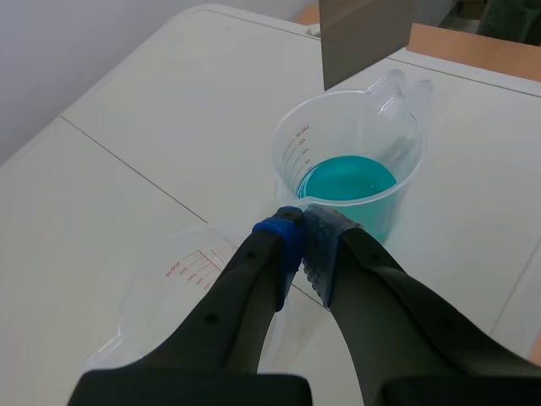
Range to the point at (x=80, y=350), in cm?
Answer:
27.6
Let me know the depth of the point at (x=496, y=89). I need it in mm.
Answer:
308
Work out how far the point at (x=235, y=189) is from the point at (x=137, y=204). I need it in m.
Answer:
0.107
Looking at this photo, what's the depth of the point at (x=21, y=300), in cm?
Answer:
31.5
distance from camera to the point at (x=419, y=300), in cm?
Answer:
7.2
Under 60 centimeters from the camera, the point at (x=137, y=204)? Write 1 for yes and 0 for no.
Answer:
1
